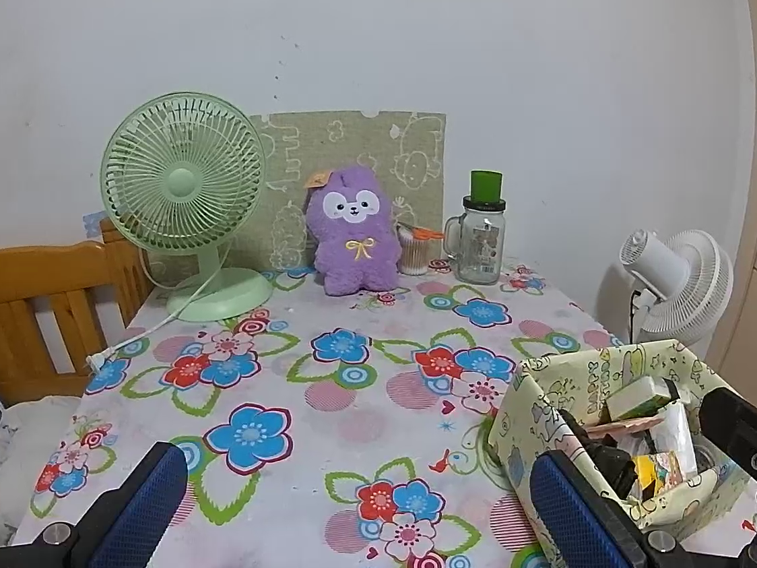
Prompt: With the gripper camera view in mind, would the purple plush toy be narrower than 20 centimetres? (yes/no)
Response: Yes.

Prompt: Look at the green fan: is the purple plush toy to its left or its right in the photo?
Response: Right.

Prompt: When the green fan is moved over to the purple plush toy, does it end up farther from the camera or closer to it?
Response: Farther.

